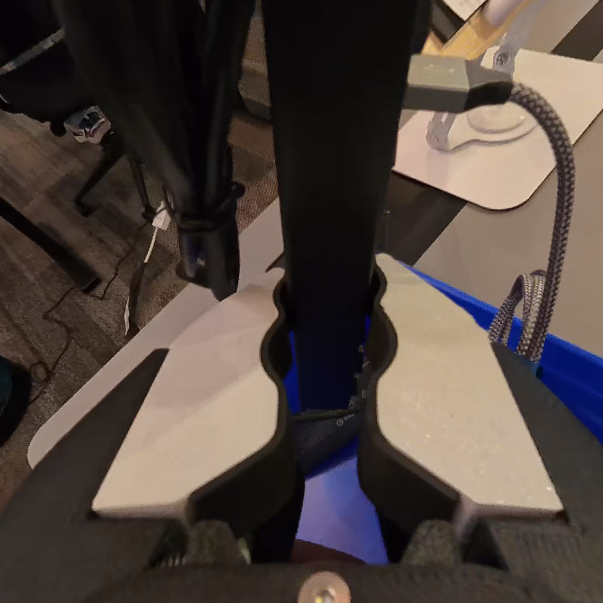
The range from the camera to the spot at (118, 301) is one hundred sixty-two centimetres.
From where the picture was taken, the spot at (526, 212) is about thirty-eight centimetres away.
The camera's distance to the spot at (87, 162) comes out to two hundred nineteen centimetres.
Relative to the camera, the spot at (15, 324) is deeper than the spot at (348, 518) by one hundred forty-two centimetres.
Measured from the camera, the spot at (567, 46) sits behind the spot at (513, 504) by forty-one centimetres.
